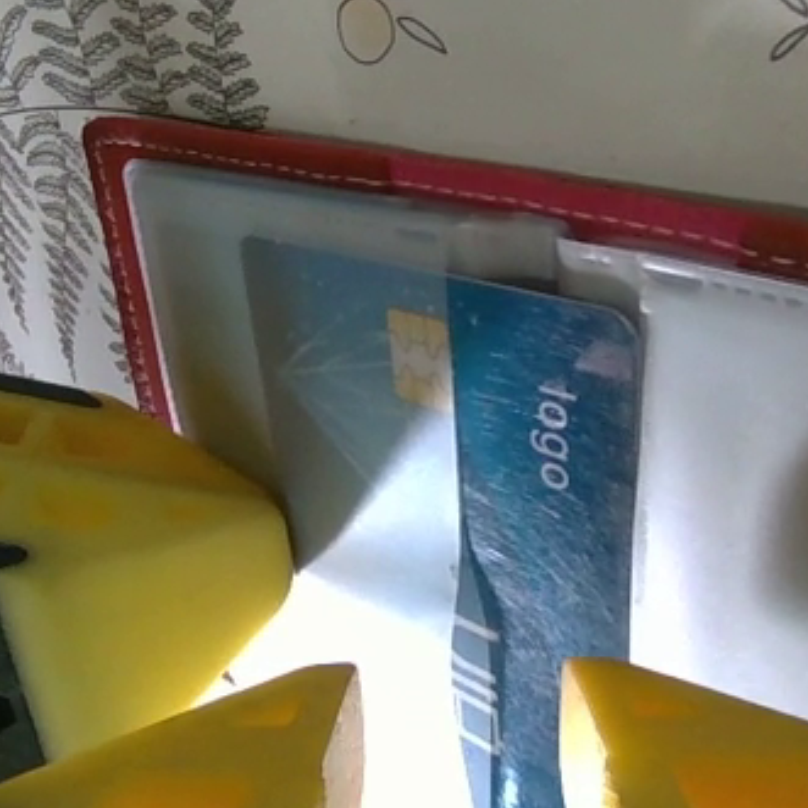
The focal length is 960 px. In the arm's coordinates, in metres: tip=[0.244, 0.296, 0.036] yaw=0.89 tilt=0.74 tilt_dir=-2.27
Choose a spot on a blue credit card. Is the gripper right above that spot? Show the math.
Blue credit card: pixel (382, 355)
Where the gripper would land: (574, 610)
Error right in the picture ≈ -0.026 m
Error up in the picture ≈ 0.024 m
Picture right, in the arm's axes = (cos(yaw), sin(yaw)) = (cos(0.89), sin(0.89)) = (0.629, 0.777)
Picture up, in the arm's axes = (-sin(yaw), cos(yaw)) = (-0.777, 0.629)
Move = error right × picture right + error up × picture up = -0.026 × (0.629, 0.777) + 0.024 × (-0.777, 0.629) = (-0.035, -0.005) m
Goal = tip + move = (0.244, 0.296) + (-0.035, -0.005) = (0.209, 0.291) m
Length of the move = √((-0.035)² + (-0.005)²) = 0.035 m
Lined up (within 0.02 m)? 0.035 ≥ 0.02, so no
